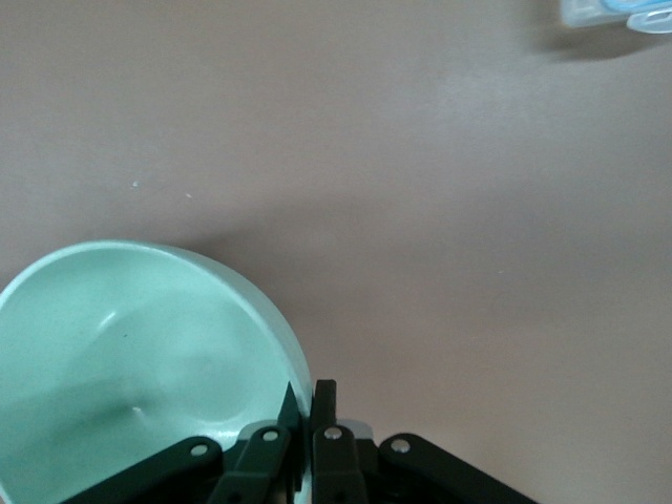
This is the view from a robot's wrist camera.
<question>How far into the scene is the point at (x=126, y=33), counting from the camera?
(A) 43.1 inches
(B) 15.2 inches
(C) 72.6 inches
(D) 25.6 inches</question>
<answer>B</answer>
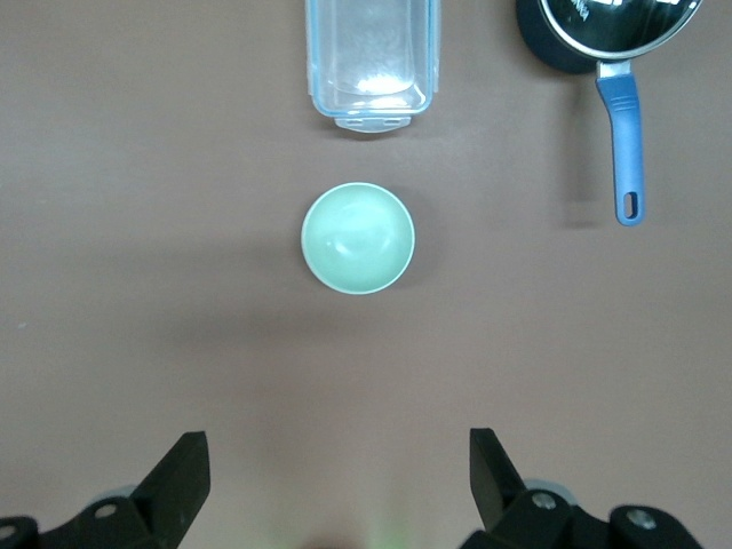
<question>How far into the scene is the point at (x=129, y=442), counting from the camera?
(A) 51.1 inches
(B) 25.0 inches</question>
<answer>B</answer>
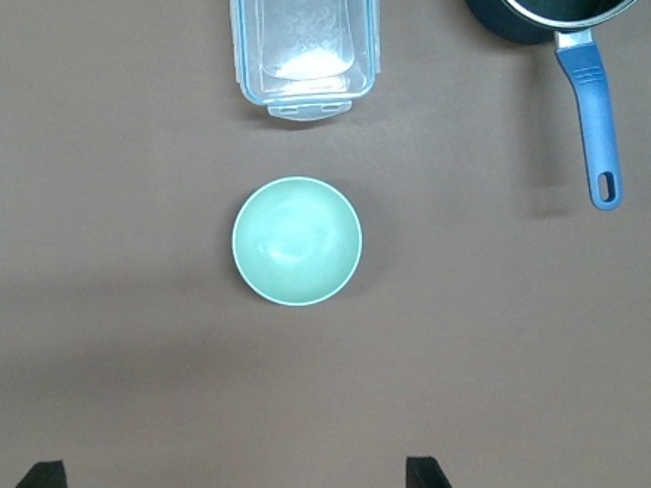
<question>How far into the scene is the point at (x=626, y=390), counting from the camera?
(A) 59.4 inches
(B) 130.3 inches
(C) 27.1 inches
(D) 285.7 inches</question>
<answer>C</answer>
